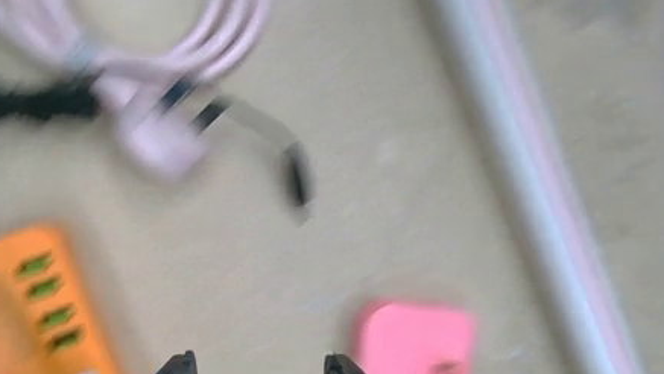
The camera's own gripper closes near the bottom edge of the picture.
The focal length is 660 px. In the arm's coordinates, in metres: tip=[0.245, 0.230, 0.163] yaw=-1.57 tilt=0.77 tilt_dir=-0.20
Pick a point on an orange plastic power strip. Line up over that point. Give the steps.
Orange plastic power strip: at (32, 324)
Going straight down, the gripper lands at: (200, 288)
Offset right in the picture ~ -0.068 m
Offset up in the picture ~ -0.010 m
Picture right, in the arm's axes = (cos(yaw), sin(yaw)) = (cos(-1.57), sin(-1.57)) = (0.001, -1.000)
Picture up, in the arm's axes = (-sin(yaw), cos(yaw)) = (1.000, 0.001)
Move = offset right * picture right + offset up * picture up = -0.068 * (0.001, -1.000) + (-0.010) * (1.000, 0.001) = (-0.010, 0.068) m
Goal = tip + move = (0.245, 0.230) + (-0.010, 0.068) = (0.235, 0.298) m
Distance to move = sqrt((-0.010)**2 + 0.068**2) = 0.069 m
Lined up already (within 0.02 m)? 0.069 >= 0.02, so no
